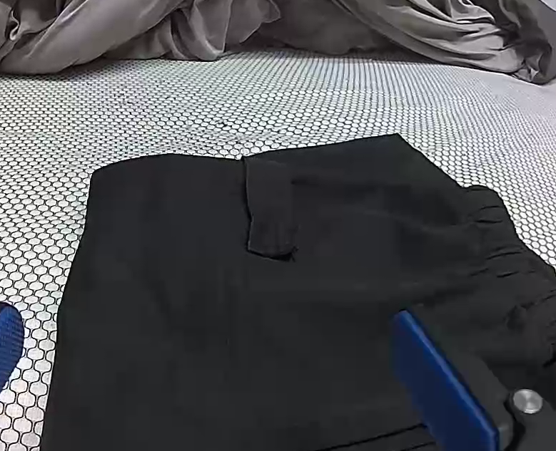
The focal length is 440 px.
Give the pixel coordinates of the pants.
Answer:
(275, 317)

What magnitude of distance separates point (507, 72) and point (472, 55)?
0.447 ft

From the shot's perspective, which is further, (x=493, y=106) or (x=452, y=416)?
(x=493, y=106)

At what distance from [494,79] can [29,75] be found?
941mm

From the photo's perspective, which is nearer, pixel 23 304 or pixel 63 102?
pixel 23 304

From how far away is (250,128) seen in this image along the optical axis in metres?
0.53

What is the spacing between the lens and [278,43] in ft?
2.72

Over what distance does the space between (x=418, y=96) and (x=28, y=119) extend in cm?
60.4

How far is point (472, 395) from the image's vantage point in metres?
0.07

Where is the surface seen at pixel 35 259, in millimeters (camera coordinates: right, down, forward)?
(-174, 28, 286)

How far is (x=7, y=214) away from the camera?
321mm

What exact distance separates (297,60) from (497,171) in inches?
17.44

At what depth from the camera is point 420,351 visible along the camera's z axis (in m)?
0.10

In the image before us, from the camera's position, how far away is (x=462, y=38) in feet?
2.90

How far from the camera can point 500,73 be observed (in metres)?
0.94

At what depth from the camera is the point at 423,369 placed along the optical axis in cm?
9.4

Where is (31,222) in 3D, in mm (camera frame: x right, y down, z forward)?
(-199, 0, 319)

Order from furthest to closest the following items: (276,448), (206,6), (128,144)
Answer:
(206,6)
(128,144)
(276,448)
